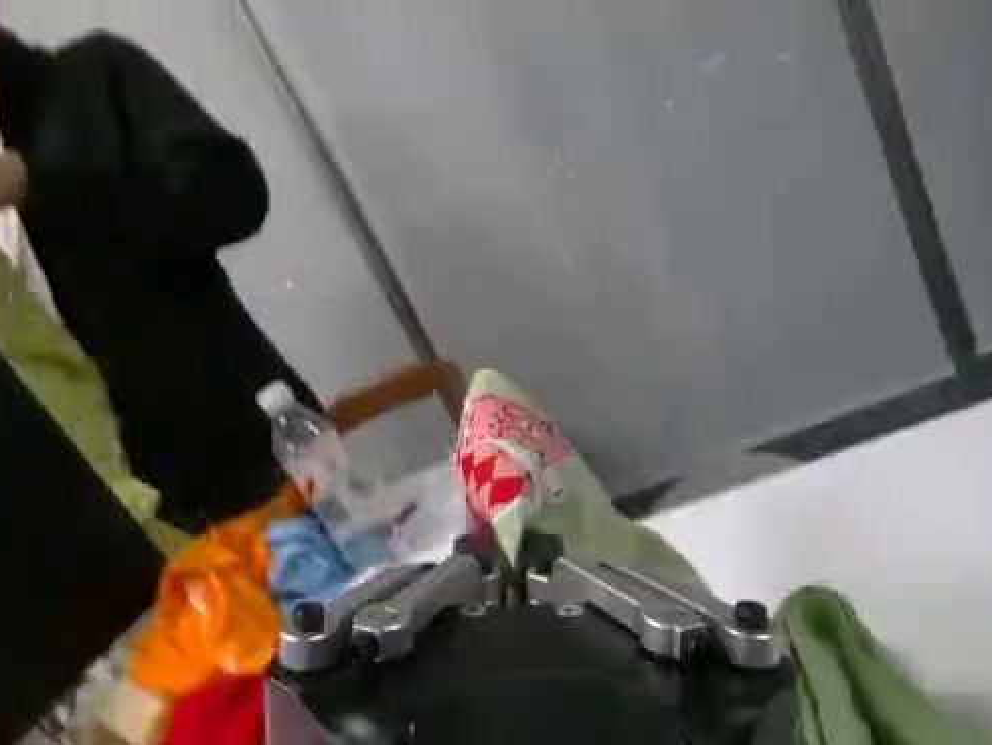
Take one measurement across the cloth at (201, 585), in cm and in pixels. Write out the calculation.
Real size ≈ 10.7 cm
Opposite edges: (162, 577), (273, 600)
Size in pixels = √((273 − 162)² + (600 − 577)²) = 113 px
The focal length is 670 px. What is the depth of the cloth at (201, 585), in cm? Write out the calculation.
Depth = focal length × real size / size in pixels = 670 × 10.7 / 113 = 63.4 cm
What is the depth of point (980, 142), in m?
1.500
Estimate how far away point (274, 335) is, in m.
1.961
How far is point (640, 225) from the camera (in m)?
1.684
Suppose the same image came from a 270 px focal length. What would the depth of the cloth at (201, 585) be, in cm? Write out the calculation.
Depth = focal length × real size / size in pixels = 270 × 10.7 / 113 = 25.6 cm
